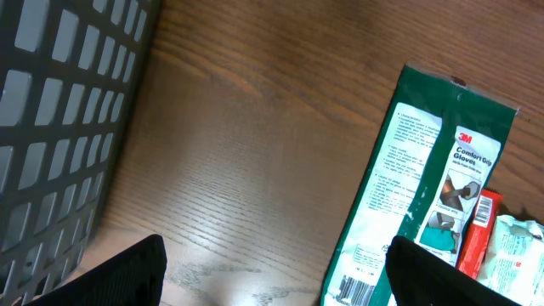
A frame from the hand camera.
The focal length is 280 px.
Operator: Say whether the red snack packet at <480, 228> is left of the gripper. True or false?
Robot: false
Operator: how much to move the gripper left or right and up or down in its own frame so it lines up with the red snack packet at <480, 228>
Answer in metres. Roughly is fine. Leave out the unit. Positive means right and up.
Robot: (0.23, -0.14)
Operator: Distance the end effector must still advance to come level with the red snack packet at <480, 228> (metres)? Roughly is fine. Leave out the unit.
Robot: 0.16
